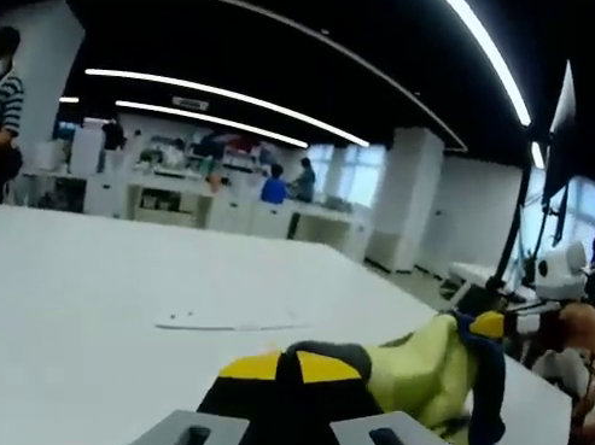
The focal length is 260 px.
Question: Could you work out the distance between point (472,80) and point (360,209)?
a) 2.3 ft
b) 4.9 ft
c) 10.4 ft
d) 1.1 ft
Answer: c

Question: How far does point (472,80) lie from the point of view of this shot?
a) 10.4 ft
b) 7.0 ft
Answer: b

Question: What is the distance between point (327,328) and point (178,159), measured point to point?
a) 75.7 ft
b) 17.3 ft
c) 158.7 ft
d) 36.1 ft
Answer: b

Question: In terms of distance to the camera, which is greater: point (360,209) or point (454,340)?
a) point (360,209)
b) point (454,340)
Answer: a

